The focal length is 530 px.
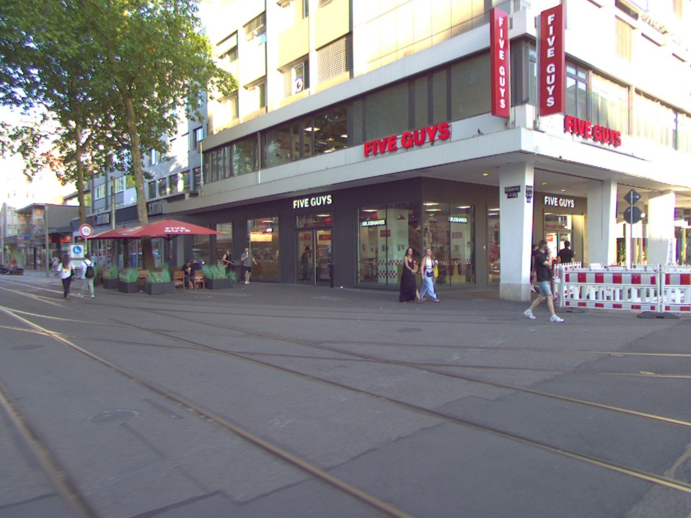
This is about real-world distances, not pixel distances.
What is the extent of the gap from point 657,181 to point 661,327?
48.4ft

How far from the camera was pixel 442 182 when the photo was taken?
19.1m

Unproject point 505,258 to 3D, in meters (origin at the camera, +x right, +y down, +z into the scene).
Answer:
(4.93, -0.02, 16.55)

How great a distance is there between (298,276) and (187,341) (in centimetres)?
1760

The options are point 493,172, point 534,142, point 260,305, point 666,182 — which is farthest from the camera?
point 666,182

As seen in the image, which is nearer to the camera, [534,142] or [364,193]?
[534,142]

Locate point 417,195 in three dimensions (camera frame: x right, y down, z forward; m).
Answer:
(2.51, -2.15, 18.58)

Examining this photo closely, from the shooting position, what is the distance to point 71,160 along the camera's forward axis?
129ft

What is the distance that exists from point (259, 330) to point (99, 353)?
3.13 m

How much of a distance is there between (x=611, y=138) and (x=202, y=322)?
1471cm

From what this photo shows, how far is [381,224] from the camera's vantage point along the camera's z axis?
72.2 ft

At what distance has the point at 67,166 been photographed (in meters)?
38.3

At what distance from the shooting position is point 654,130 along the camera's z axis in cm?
2107

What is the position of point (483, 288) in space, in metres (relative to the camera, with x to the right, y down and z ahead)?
(5.21, 1.07, 20.21)

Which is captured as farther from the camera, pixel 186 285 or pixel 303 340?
pixel 186 285

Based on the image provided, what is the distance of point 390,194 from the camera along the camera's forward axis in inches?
769

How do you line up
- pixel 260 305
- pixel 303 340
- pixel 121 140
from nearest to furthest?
pixel 303 340, pixel 260 305, pixel 121 140

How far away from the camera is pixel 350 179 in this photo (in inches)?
779

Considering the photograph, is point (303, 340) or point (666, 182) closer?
point (303, 340)

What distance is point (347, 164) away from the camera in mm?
19306

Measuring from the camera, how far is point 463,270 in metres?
25.1

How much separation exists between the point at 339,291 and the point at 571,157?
28.6ft

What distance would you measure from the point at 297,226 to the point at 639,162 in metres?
13.6
